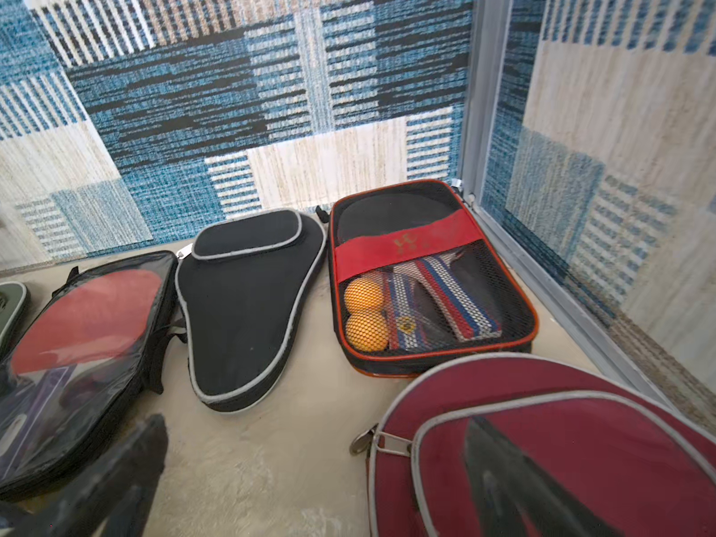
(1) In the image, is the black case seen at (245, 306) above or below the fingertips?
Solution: above
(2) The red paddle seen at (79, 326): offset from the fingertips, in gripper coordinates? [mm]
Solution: 284 millimetres to the left, then 131 millimetres down, then 224 millimetres forward
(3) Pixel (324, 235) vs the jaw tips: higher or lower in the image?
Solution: higher
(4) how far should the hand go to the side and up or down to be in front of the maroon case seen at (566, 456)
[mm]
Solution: 143 millimetres to the right, then 82 millimetres down
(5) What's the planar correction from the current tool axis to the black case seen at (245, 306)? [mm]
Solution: 78 millimetres to the left, then 91 millimetres down
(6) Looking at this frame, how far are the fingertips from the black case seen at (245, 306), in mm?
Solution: approx. 238 millimetres
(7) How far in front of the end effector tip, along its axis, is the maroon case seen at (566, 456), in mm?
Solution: approx. 48 millimetres
